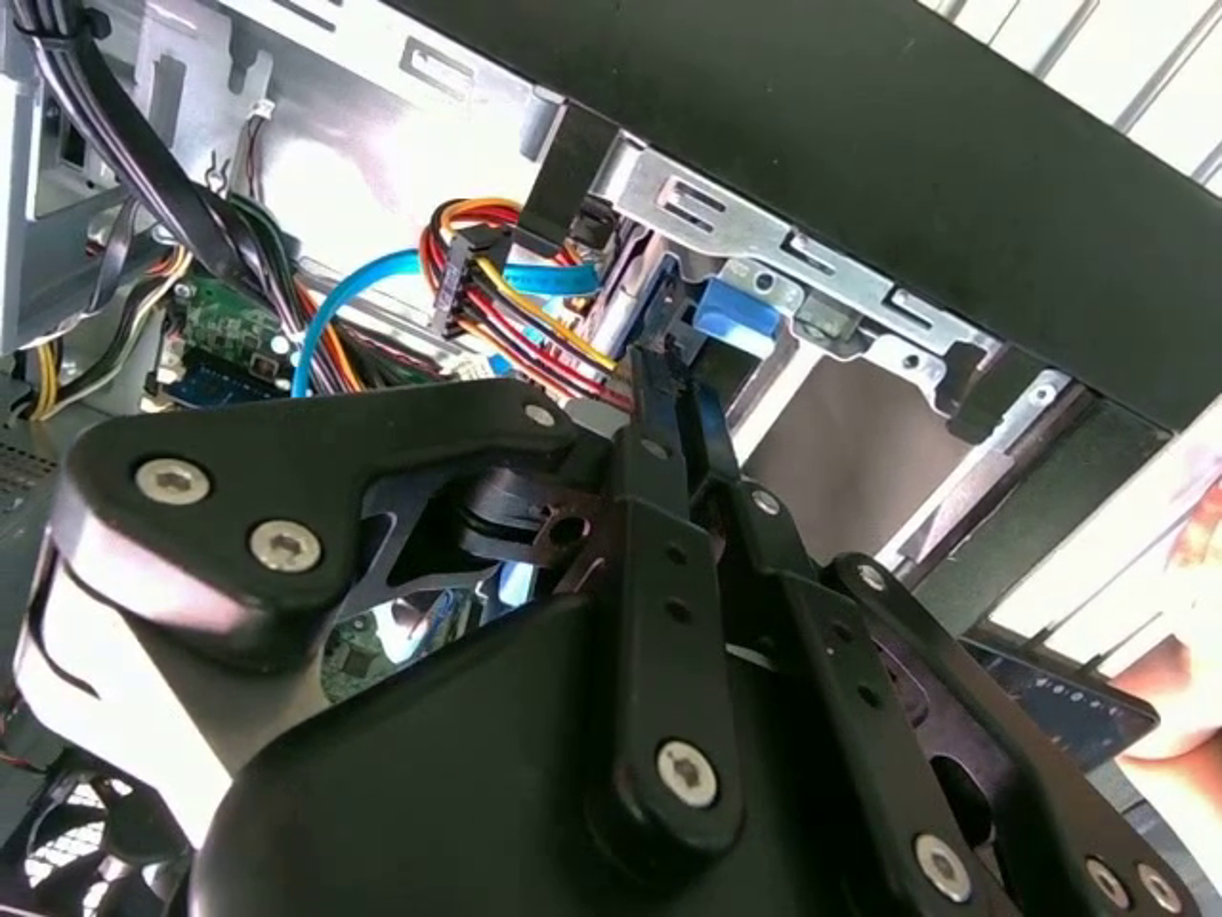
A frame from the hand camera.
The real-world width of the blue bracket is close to 1 centimeter.
